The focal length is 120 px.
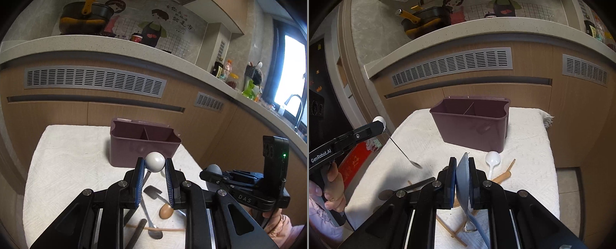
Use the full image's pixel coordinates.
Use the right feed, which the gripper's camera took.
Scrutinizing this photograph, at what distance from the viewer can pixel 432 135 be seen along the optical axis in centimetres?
38.0

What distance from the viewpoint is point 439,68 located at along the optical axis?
1.363 ft

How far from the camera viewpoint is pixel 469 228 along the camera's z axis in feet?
0.498

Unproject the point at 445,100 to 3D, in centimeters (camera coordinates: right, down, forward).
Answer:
(-4.7, -8.7, 33.2)

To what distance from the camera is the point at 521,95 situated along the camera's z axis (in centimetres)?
38.0

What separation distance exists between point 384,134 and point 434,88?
1.712 ft

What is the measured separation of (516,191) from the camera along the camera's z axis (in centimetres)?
18.8

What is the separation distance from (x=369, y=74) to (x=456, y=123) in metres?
0.686

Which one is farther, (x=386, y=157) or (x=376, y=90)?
(x=376, y=90)

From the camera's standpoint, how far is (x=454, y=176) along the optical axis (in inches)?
3.64

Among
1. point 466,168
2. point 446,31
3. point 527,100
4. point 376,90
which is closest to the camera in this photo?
point 466,168

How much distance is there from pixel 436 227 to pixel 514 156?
0.745ft

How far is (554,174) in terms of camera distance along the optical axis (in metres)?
0.185

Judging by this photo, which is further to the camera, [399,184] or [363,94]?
[363,94]

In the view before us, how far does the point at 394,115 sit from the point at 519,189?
79.1 centimetres

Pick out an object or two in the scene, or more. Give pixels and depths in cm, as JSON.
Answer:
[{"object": "white cloth-covered table", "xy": [520, 134], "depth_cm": 30.3}, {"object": "grey-blue plastic spoon", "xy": [462, 178], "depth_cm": 8.9}, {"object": "dark purple two-compartment plastic caddy", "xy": [472, 130], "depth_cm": 25.8}, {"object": "white plastic spoon", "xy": [492, 161], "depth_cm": 24.3}]

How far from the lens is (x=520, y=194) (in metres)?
0.063

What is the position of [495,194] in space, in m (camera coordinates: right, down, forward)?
(0.022, 0.042, 0.066)
